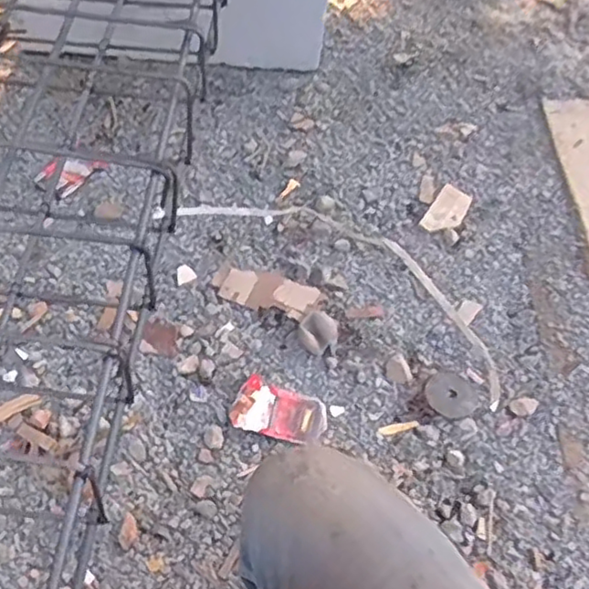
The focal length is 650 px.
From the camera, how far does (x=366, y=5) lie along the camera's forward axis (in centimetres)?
142.9

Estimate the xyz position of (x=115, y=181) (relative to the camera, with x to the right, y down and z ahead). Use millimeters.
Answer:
(-307, -191, 1100)

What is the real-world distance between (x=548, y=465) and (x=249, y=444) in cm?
38.6

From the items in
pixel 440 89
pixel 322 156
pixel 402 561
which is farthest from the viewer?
pixel 440 89

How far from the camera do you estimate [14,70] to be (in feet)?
3.954

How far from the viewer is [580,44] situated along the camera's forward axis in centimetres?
139.7

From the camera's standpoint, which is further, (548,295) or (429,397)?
(548,295)

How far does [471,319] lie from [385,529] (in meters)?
0.523

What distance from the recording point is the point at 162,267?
3.286 feet

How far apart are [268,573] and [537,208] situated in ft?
2.636

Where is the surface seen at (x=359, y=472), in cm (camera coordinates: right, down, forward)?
(5.8, 16.4, 59.6)

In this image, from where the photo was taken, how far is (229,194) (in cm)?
110.2

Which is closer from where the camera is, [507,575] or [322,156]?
[507,575]

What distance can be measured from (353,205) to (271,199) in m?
0.133

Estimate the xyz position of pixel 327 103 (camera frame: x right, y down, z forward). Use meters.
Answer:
(0.052, -0.340, 1.243)

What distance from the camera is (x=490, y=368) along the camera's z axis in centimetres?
95.7

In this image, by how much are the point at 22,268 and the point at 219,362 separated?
13.88 inches

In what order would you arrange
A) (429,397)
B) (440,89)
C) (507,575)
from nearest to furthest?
1. (507,575)
2. (429,397)
3. (440,89)

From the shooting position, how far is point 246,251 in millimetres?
1042

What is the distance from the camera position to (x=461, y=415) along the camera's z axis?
2.965 feet

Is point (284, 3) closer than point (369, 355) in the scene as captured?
No

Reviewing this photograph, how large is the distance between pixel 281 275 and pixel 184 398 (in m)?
0.252

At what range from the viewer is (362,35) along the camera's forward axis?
4.492ft
